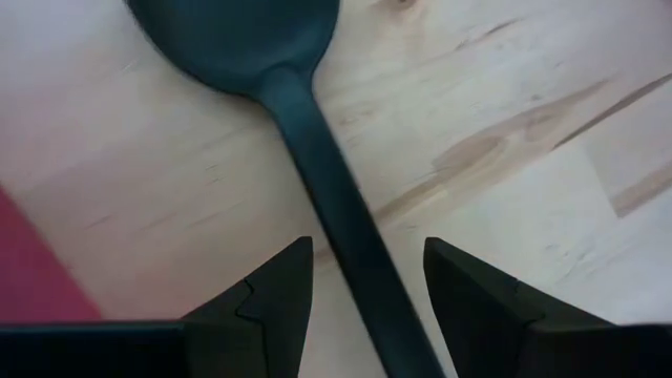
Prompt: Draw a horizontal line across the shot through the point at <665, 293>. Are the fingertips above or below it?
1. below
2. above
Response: 2

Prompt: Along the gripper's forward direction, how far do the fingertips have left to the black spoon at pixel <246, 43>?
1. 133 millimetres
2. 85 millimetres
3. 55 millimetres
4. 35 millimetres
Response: 4

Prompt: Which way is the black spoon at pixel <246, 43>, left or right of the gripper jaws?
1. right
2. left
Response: 2

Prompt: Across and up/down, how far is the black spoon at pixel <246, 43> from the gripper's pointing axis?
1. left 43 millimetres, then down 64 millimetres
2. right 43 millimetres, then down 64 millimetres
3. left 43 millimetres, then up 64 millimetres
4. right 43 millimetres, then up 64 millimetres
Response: 3

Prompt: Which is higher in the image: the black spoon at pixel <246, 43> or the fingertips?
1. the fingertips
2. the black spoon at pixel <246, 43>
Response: 2

